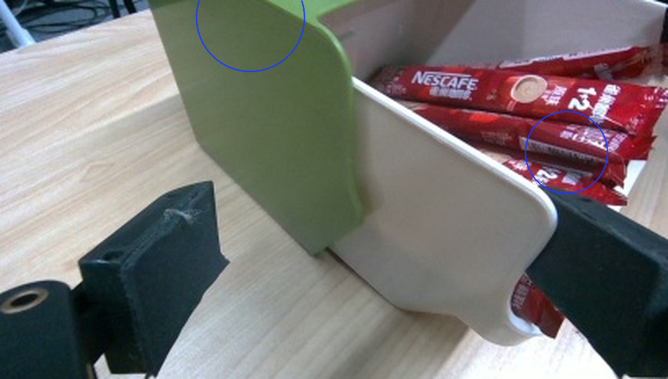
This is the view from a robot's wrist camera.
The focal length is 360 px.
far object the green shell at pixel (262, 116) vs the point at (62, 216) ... The point at (62, 216)
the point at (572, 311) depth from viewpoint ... 6.8 cm
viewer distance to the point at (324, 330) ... 17.0 cm
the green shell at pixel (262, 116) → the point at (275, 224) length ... 7.9 cm
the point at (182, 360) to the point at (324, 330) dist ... 6.5 cm
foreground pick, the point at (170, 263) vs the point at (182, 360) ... The point at (170, 263)
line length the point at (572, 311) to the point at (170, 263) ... 7.9 cm
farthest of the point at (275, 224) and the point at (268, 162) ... The point at (275, 224)
